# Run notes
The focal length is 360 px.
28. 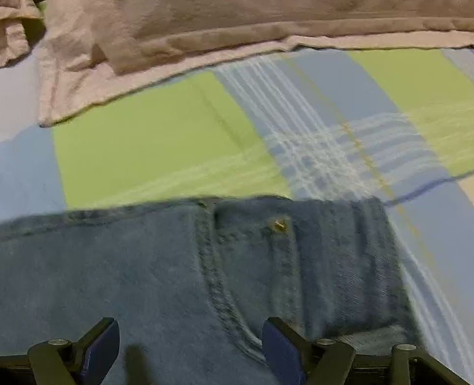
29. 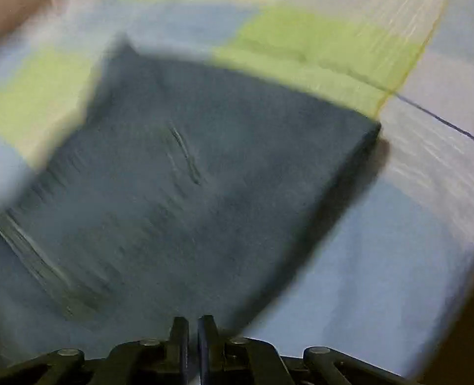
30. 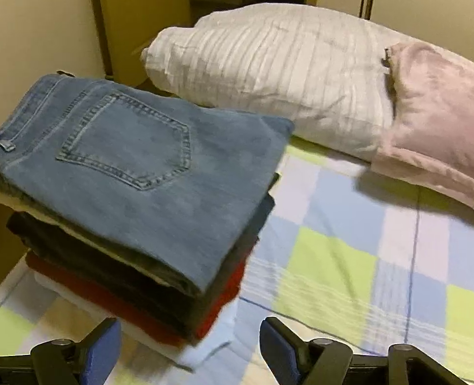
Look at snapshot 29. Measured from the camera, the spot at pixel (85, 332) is 17.3 cm away.
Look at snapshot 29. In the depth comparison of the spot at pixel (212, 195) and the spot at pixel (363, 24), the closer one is the spot at pixel (212, 195).
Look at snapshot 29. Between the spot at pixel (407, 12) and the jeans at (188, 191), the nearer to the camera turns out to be the jeans at (188, 191).
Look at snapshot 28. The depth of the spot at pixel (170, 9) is 28.6 cm.
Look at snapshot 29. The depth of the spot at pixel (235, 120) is 23.8 cm.
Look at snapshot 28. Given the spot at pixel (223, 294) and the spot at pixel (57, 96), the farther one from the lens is the spot at pixel (57, 96).
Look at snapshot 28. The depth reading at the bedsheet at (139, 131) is 25.0 cm.
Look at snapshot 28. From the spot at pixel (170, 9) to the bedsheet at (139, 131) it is 12.4 cm.
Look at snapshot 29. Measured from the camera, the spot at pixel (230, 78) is 26.1 cm away.
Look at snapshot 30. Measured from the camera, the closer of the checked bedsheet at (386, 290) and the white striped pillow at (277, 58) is the checked bedsheet.
